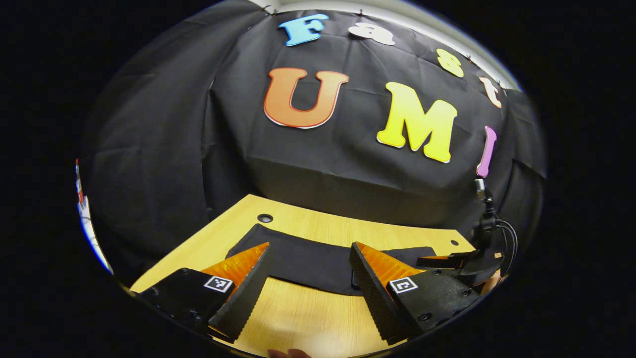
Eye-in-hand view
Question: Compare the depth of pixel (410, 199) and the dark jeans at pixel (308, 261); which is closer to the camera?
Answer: I'd say the dark jeans at pixel (308, 261).

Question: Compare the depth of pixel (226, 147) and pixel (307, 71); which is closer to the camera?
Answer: I'd say pixel (307, 71).

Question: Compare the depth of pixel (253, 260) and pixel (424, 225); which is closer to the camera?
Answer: I'd say pixel (253, 260).

